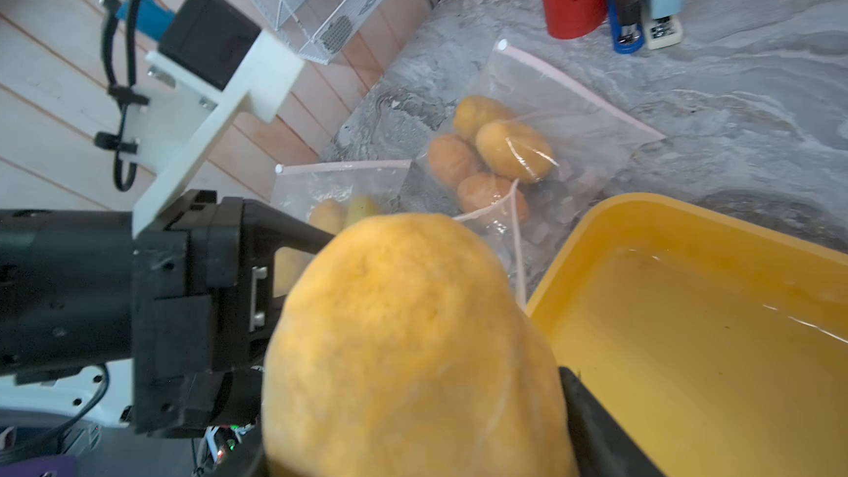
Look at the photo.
**Estimate the physical length of the potato @ (513, 148) from the picture.**
about 9.5 centimetres

